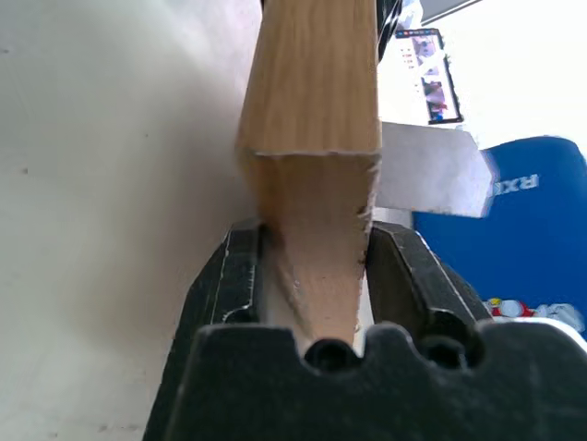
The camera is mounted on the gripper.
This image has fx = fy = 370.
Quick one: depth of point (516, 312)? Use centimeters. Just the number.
31
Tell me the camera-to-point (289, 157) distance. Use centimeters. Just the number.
7
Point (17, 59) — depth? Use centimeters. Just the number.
10
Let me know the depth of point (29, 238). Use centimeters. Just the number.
10
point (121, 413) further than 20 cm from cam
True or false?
False.
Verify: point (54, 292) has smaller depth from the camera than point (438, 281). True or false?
False.
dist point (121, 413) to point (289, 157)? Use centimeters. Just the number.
9
